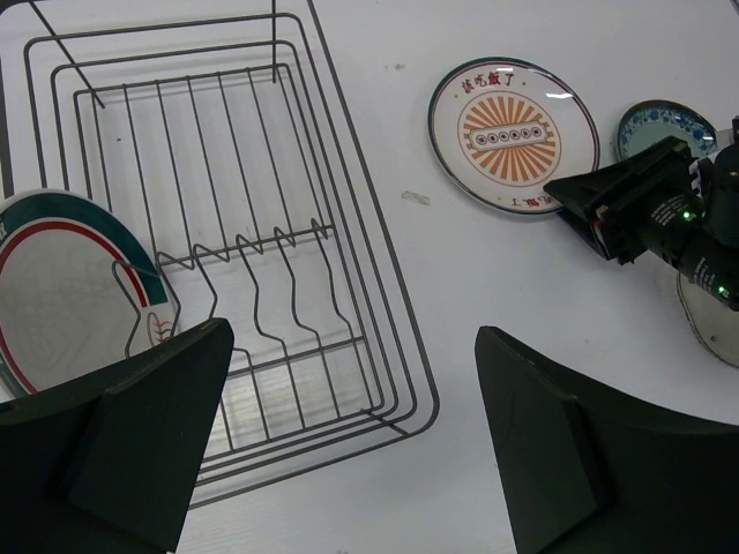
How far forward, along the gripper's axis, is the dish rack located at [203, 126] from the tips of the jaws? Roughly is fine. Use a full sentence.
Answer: To be level with the dish rack, the gripper must still advance 33 centimetres.
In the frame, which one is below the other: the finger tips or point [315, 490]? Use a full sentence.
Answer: In the frame, point [315, 490] is below the finger tips.
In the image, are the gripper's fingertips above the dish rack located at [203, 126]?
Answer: No.
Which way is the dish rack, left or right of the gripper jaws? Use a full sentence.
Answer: Relative to my fingers, the dish rack is on my left.
